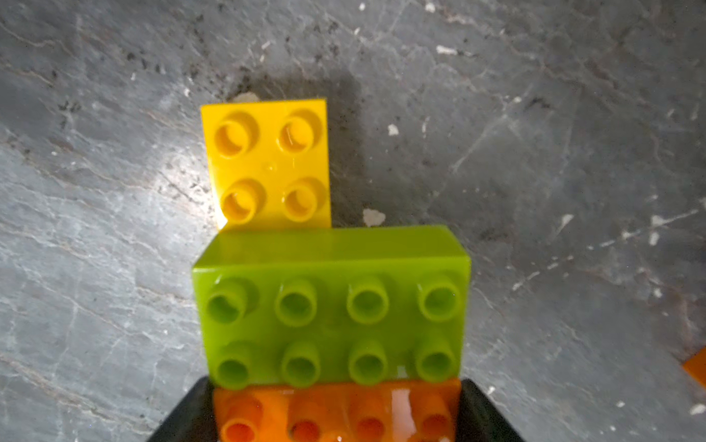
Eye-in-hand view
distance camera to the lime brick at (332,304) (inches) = 3.3
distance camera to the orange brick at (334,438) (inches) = 3.7
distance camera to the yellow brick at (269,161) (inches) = 3.4
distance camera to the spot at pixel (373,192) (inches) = 4.4
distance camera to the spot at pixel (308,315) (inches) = 3.1
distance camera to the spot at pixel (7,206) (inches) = 4.3
